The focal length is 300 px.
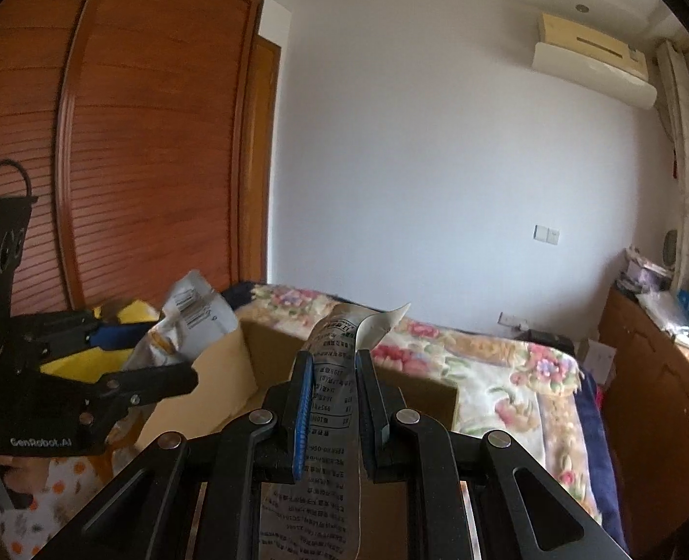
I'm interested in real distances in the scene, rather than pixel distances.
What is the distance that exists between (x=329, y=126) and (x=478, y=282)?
4.688 feet

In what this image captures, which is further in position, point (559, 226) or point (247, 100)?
point (559, 226)

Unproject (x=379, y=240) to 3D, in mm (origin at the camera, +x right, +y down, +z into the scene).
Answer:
(231, -261, 1982)

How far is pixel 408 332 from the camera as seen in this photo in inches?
45.13

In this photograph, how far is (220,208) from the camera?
1055 mm

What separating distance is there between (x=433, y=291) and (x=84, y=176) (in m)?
1.915

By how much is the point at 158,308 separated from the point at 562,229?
2084mm

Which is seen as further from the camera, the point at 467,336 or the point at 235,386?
the point at 467,336

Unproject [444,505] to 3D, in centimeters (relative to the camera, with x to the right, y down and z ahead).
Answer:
(2.1, 4.6, 4.6)

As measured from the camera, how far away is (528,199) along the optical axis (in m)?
1.509

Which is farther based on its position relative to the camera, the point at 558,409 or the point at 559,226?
the point at 559,226

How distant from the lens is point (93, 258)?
60.4cm

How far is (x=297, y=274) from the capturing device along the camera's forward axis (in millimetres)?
2327

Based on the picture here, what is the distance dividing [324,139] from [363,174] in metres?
0.380

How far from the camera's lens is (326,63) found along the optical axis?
1.712m

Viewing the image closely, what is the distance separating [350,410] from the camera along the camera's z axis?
0.102m

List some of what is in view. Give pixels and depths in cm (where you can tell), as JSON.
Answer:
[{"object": "wooden wardrobe", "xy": [145, 154], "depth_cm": 68.5}, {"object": "pale snack bag", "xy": [335, 398], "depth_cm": 10.5}, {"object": "floral cover", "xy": [486, 364], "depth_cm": 98.5}, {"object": "low wooden cabinet", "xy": [656, 388]}]

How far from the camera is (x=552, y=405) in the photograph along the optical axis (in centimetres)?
75.0
